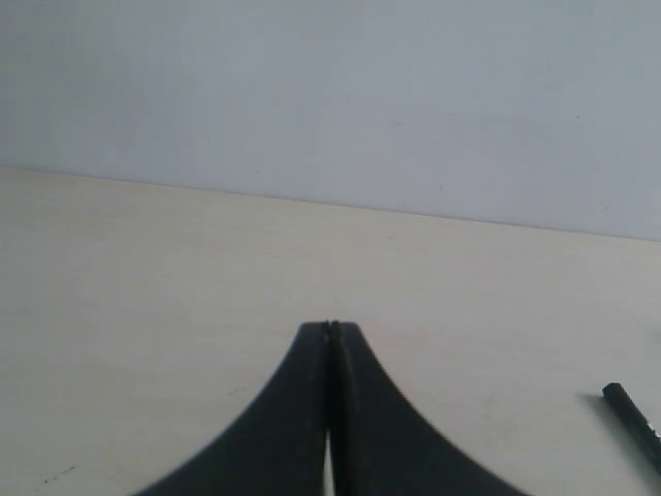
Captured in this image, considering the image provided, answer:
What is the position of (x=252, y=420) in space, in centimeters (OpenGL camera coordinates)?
(-1.1, -2.9, -7.6)

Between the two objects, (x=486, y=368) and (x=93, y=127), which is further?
(x=93, y=127)

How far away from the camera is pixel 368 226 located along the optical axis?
2.141 feet

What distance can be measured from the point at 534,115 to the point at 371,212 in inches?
9.51

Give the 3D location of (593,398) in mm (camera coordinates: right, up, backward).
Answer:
(214, -140, -416)

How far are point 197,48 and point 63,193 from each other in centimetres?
24.5

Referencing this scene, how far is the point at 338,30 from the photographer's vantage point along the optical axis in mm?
605

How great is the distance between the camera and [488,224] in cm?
70.3

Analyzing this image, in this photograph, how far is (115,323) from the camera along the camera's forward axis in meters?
0.430

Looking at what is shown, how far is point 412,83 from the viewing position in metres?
0.634

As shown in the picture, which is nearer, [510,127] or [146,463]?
[146,463]

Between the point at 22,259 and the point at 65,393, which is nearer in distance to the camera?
the point at 65,393

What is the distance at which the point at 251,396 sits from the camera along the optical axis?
375 mm

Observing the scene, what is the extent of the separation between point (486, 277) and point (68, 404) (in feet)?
1.385

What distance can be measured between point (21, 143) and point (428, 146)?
53.0 cm

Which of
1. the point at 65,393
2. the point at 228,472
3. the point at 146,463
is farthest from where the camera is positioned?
the point at 65,393

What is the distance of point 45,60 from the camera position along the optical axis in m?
0.619

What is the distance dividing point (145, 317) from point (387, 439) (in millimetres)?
408

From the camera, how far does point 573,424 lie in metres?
0.388

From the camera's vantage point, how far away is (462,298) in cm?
52.5

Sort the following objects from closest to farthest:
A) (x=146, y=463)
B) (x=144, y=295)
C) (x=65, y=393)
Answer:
(x=146, y=463)
(x=65, y=393)
(x=144, y=295)

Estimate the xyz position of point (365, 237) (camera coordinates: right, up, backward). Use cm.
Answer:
(4.5, -1.5, -62.5)

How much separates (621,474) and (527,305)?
0.656 ft
